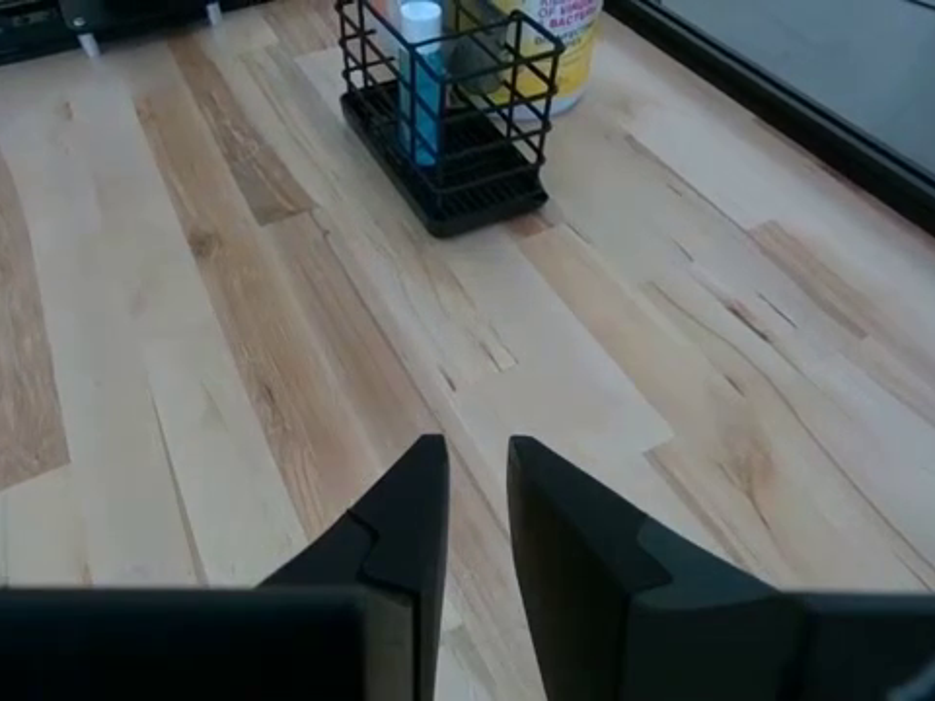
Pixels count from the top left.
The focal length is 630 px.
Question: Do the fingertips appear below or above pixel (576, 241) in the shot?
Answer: In the shot, the fingertips are below pixel (576, 241).

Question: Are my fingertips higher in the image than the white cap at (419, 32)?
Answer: No.

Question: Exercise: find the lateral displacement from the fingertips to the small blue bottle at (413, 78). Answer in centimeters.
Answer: Maybe 1.1cm to the left.

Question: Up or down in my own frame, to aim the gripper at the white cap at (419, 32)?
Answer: It's up in the gripper's frame.

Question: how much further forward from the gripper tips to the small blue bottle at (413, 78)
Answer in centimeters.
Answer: Estimated 28.6cm.

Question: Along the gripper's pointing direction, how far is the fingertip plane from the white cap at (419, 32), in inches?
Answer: Roughly 11.0in.

